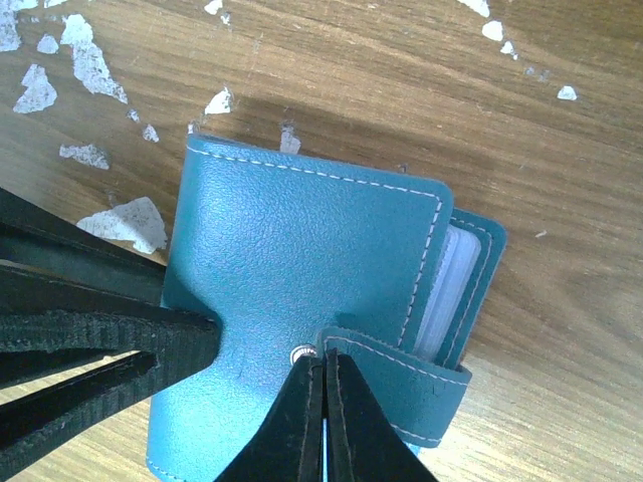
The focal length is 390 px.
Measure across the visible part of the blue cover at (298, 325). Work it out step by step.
Physical span ≈ 8.0 cm
Opposite edges: (166, 304), (461, 353)
Span in the image = √((461 − 166)² + (353 − 304)²) = 299 px
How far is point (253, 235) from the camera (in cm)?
9.5
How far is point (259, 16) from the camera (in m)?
0.11
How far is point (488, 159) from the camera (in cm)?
10.0
